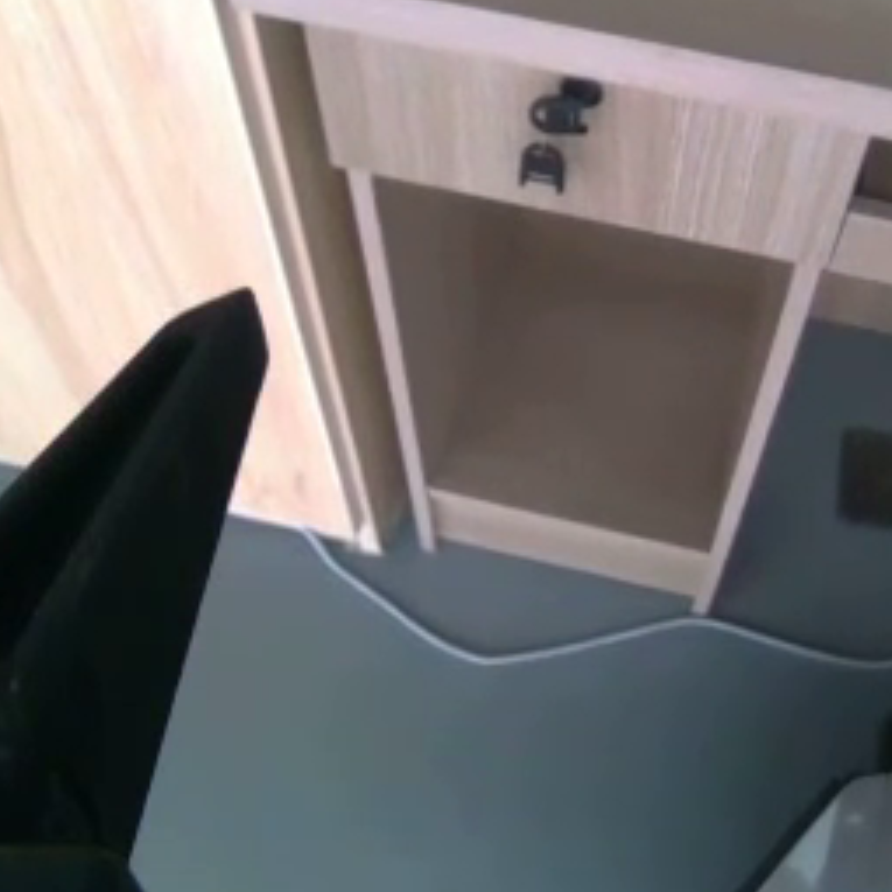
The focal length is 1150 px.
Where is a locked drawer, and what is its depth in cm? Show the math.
Location: (680, 169)
Endpoints: (321, 94), (845, 201)
Apparent size = sqrt((845 - 321)**2 + (201 - 94)**2) = 535 px
Actual size ~ 27.5 cm
Depth = focal length * actual size / apparent size = 1150 * 27.5 / 535 = 59.1 cm
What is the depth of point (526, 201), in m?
0.624
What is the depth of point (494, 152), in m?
0.596
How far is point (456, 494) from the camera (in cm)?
100.3
